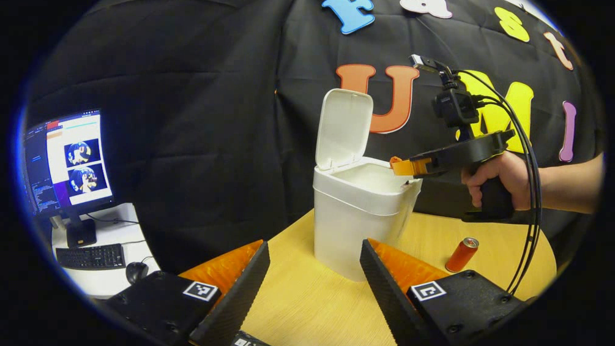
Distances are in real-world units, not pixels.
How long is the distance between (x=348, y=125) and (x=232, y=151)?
19.15 inches

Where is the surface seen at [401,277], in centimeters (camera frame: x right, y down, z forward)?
(5.0, 6.7, 8.5)

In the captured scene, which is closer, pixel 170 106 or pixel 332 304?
pixel 332 304

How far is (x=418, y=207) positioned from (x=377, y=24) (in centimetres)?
86.9

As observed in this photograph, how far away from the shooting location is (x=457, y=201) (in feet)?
1.919

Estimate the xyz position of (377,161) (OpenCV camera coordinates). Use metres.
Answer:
(0.182, -0.034, 0.487)

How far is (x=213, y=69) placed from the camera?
0.553 m

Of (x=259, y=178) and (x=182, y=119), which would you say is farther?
(x=259, y=178)

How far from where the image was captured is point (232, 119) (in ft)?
2.210

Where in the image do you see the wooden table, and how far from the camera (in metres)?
[309,311], 0.314 metres

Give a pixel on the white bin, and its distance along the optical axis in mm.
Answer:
(352, 219), 344 mm

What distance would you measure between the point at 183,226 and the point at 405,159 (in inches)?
36.19

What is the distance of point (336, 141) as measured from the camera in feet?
1.332

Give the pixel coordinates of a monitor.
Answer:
(68, 161)

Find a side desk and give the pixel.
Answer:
[120, 233]

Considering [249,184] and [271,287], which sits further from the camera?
[249,184]

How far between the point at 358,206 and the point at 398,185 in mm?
194

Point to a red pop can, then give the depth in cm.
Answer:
[461, 254], 35.4 cm

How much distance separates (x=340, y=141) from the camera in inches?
16.43

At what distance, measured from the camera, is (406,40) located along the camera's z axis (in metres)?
0.500

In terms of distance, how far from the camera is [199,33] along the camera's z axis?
0.442 m

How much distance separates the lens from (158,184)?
57.2 cm
